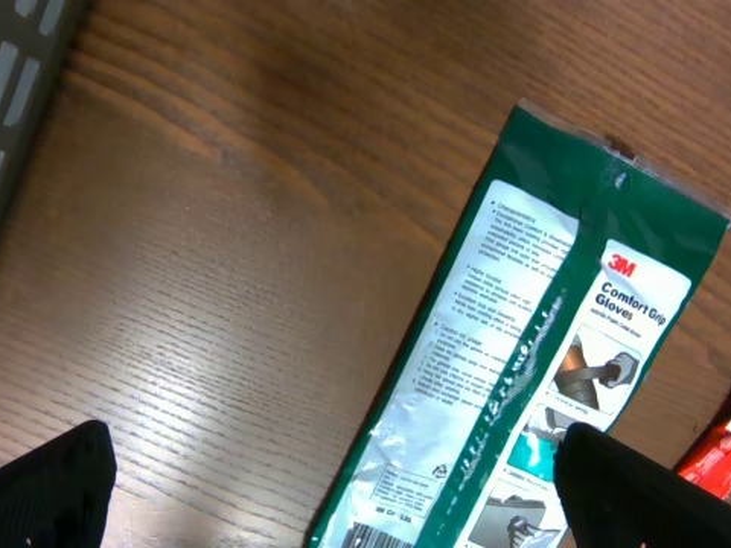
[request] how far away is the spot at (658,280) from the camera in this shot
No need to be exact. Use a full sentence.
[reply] From the look of it, the spot at (658,280) is 27 cm from the camera.
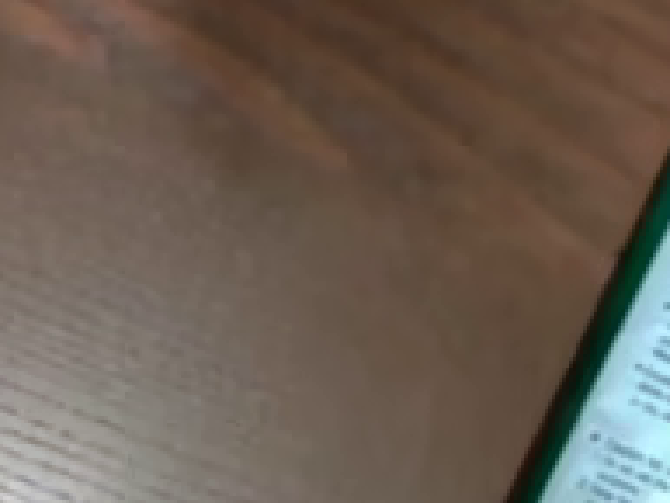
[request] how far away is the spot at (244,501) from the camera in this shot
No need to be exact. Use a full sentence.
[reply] From the look of it, the spot at (244,501) is 26 cm from the camera.
